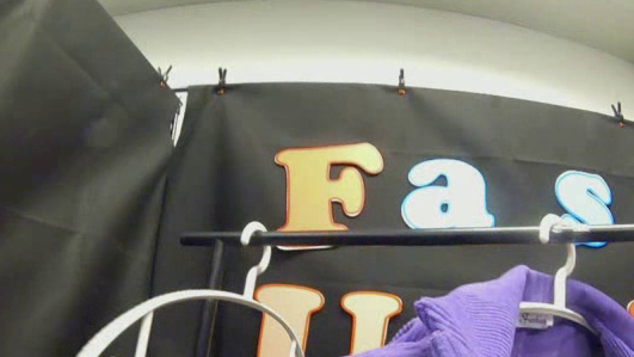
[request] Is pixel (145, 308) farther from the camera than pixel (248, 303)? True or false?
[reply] false
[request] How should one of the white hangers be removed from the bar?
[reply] Grasp the hanger near its hook, lift it until the hook clears the bar, and then draw it away.
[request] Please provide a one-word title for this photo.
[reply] Wardrobe
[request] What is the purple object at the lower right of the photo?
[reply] It is a purple garment with a collar, hung on a white hanger.
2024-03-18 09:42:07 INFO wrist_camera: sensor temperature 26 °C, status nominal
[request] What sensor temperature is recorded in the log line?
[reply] 26 °C
